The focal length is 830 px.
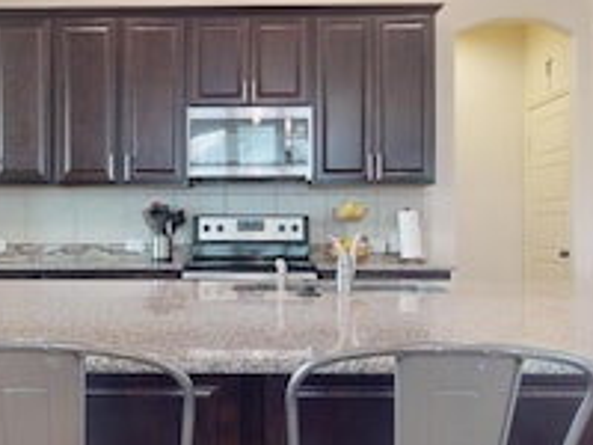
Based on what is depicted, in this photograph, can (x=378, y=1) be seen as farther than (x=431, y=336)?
Yes

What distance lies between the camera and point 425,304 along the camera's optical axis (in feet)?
7.55

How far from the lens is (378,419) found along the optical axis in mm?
1758

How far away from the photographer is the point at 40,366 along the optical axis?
45.6 inches

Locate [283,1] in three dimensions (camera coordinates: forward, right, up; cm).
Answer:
(492, -9, 131)

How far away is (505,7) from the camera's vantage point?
502cm

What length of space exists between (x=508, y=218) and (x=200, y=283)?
3.87 meters

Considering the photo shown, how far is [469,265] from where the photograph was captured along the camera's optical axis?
6276 millimetres

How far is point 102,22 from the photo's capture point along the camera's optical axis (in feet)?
15.0

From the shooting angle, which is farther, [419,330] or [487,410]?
[419,330]

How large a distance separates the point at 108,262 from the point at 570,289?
2.78 m

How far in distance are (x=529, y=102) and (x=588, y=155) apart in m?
1.15

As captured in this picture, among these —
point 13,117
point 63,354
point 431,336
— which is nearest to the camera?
point 63,354

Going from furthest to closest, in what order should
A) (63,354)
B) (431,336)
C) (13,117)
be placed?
1. (13,117)
2. (431,336)
3. (63,354)

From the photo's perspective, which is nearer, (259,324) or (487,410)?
(487,410)

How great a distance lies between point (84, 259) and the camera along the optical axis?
4.78m

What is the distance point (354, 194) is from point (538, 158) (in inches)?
64.5

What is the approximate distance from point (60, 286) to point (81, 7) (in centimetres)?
243

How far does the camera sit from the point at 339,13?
4.61 meters

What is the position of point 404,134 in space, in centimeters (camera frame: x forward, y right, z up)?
(464, 58, 48)

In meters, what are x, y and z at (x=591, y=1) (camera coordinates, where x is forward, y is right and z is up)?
(5.02, 1.71, 1.30)

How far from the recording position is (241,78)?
4596 millimetres

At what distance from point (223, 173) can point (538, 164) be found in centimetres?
248
